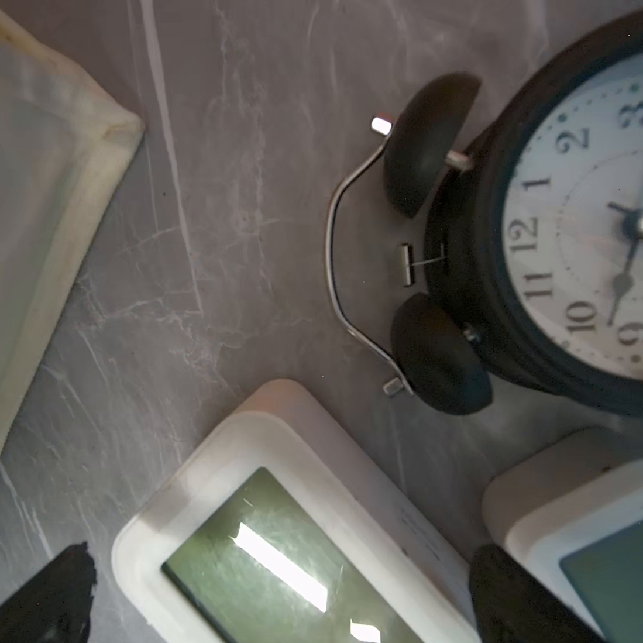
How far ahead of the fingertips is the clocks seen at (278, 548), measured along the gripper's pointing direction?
0.9 centimeters
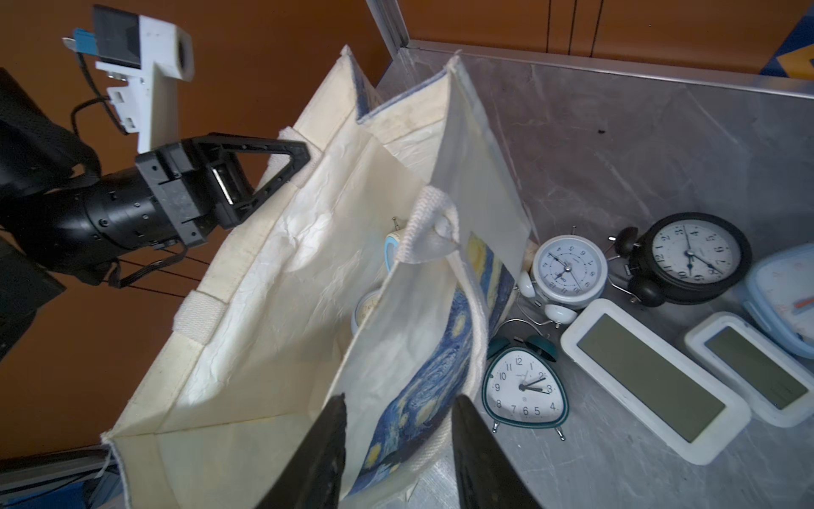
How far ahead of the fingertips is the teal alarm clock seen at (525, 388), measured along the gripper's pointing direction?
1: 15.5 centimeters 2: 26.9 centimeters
1
